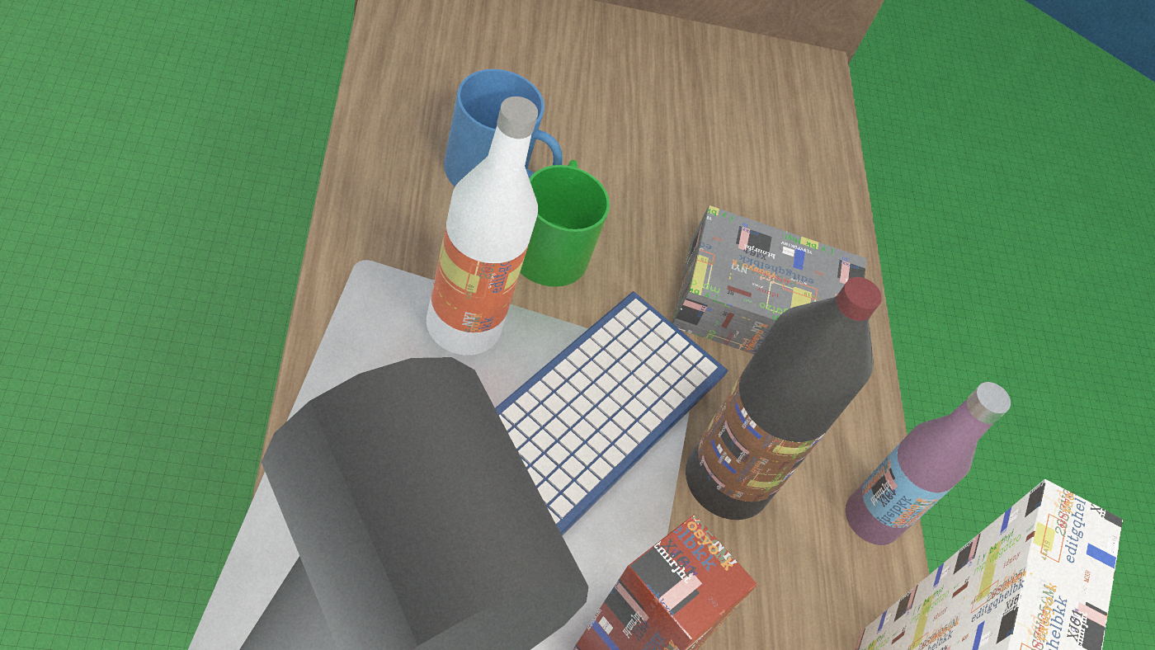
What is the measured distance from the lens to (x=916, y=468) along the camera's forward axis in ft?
3.329

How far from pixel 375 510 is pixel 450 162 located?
811 millimetres

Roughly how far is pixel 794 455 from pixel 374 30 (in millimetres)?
728

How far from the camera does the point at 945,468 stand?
100.1 cm

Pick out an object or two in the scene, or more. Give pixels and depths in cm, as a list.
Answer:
- box (671, 595): 83.6 cm

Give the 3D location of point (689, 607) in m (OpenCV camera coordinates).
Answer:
(0.081, 0.204, 0.834)

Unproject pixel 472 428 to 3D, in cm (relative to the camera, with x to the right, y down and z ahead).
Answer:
(-4.6, 4.5, 50.0)

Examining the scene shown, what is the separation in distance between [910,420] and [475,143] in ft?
3.850

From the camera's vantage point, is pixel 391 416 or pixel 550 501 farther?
pixel 550 501

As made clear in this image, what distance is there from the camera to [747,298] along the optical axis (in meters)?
1.173

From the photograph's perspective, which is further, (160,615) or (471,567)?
(160,615)

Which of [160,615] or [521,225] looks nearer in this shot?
[521,225]

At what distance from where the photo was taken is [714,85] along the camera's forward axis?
4.743ft

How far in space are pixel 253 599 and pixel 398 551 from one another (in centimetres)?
54.4

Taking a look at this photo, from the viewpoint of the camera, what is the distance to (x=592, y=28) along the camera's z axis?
1.455 metres

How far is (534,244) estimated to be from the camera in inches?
45.82

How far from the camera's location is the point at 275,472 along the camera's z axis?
1.664 ft

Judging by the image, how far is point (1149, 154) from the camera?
2.657m
